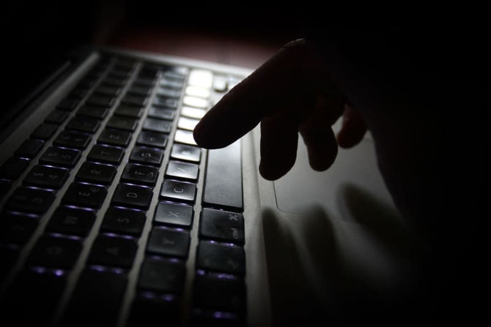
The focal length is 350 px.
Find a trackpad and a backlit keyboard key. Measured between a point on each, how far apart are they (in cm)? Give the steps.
Trackpad: pixel (331, 181), depth ~ 16.6 cm
Backlit keyboard key: pixel (30, 200), depth ~ 12.1 cm
Offset across the image ~ 11.3 cm
Depth offset = 16.6 - 12.1 = 4.5 cm
Total distance = sqrt(offset across the image**2 + depth offset**2) = sqrt(11.3**2 + 4.5**2) = 12.2 cm
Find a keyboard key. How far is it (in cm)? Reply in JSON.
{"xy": [224, 178], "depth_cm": 15.2}
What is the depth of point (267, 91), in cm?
14.2
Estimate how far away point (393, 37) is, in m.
0.114
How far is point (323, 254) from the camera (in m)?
0.128
